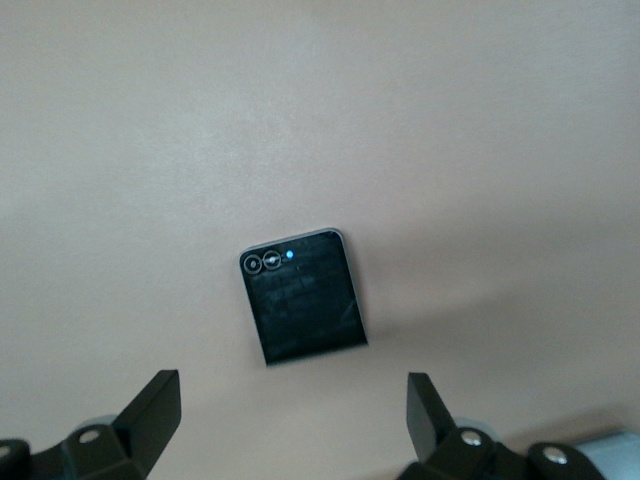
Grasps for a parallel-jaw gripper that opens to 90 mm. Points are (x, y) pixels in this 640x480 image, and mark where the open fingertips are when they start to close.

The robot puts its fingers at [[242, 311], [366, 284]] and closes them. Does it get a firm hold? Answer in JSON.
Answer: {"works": true}

